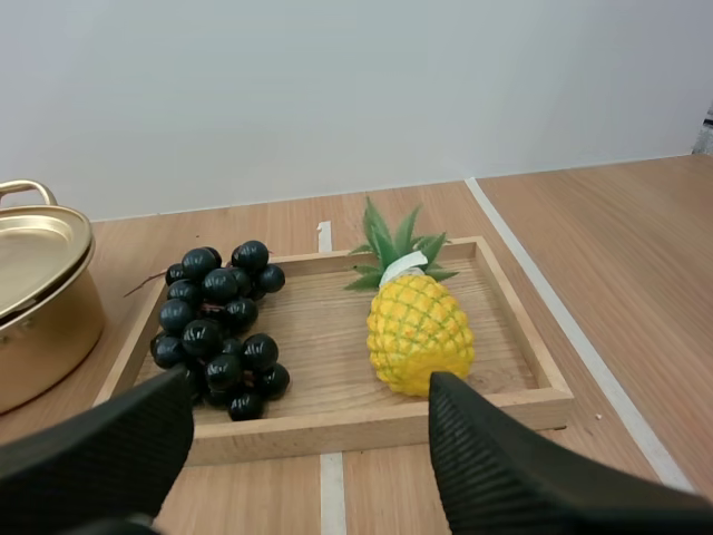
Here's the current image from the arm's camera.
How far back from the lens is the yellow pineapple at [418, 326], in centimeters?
21.7
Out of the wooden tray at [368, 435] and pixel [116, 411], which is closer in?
pixel [116, 411]
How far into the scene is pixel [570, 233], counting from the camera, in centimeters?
38.2
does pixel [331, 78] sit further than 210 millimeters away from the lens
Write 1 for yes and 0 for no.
1
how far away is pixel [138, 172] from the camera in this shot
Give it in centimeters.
45.3
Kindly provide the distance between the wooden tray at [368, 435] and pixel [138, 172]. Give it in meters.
0.381
